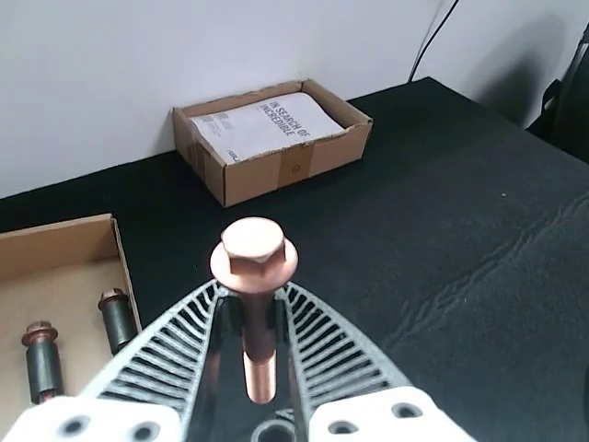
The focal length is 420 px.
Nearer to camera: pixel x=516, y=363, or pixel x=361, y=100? pixel x=516, y=363
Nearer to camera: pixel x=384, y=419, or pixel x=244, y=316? pixel x=384, y=419
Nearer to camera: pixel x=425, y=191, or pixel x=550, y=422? pixel x=550, y=422
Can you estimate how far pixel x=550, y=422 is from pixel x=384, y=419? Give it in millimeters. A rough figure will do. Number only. 301
